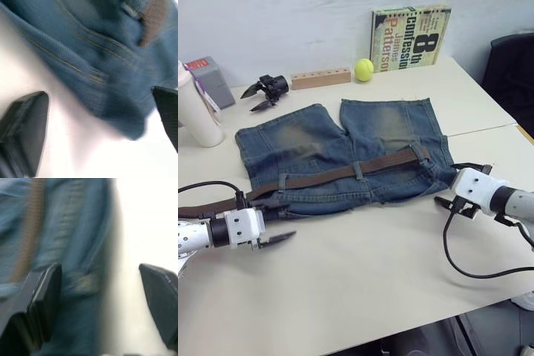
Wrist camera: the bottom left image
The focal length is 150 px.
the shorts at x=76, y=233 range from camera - 0.11 m
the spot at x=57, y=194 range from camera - 0.14 m
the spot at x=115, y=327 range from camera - 0.09 m
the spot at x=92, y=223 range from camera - 0.11 m
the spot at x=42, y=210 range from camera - 0.14 m
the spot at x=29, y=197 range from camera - 0.15 m
